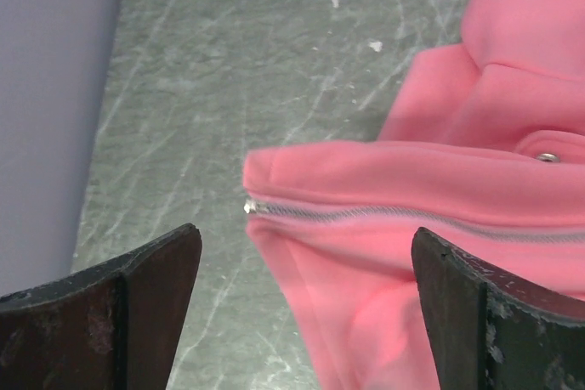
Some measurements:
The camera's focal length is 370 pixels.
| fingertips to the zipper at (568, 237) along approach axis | 3.1 centimeters. |
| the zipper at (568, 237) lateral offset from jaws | Right: 14.9 centimeters. |
